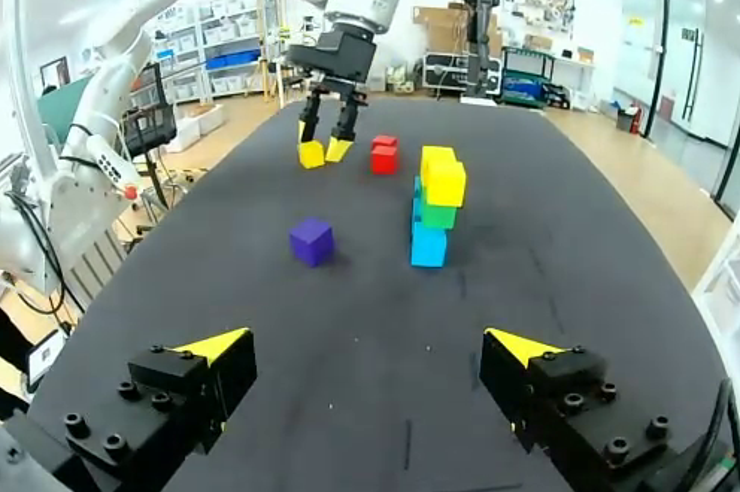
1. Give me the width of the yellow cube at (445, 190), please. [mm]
Roughly 35 mm.
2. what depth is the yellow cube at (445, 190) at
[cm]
Roughly 26.0 cm.
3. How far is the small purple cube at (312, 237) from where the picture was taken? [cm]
Roughly 28.2 cm.
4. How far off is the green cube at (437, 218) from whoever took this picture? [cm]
Roughly 27.3 cm.
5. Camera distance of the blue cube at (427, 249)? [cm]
Roughly 28.6 cm.
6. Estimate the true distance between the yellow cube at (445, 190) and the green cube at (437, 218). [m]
Roughly 0.027 m.
